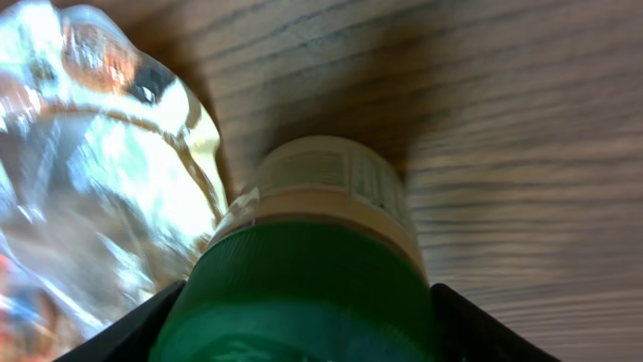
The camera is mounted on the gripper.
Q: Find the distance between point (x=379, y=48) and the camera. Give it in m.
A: Point (x=379, y=48) sits 0.116 metres from the camera.
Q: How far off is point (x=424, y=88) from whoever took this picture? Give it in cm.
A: Point (x=424, y=88) lies at roughly 12.0 centimetres from the camera.
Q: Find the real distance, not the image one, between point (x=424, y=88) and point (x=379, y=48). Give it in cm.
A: Point (x=424, y=88) and point (x=379, y=48) are 2.2 centimetres apart.
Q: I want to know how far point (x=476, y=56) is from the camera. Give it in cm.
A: In this image, the depth of point (x=476, y=56) is roughly 11.2 centimetres.
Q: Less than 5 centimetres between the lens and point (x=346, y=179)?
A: Nope.
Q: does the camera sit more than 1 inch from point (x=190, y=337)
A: Yep.
